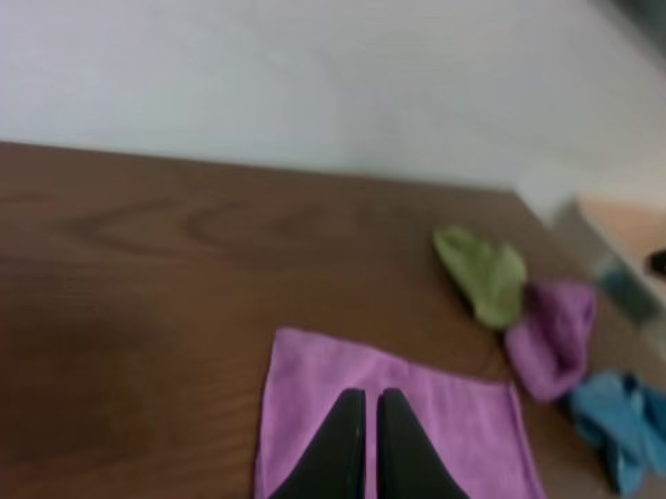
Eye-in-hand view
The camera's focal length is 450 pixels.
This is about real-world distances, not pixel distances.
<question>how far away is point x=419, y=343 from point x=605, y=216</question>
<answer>~0.956 m</answer>
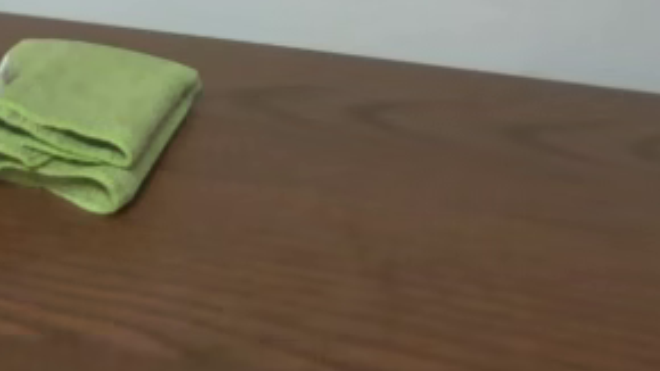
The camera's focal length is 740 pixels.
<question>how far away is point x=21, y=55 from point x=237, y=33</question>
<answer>~0.219 m</answer>
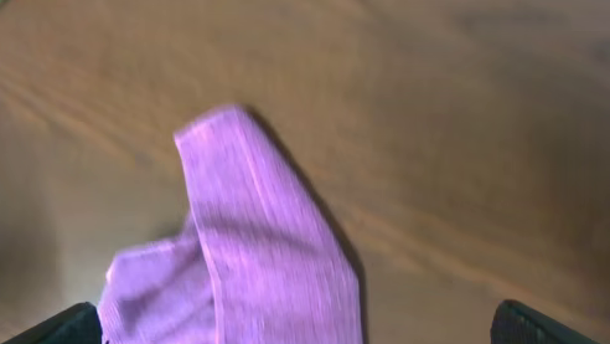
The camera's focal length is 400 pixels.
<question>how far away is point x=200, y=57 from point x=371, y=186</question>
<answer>~0.205 m</answer>
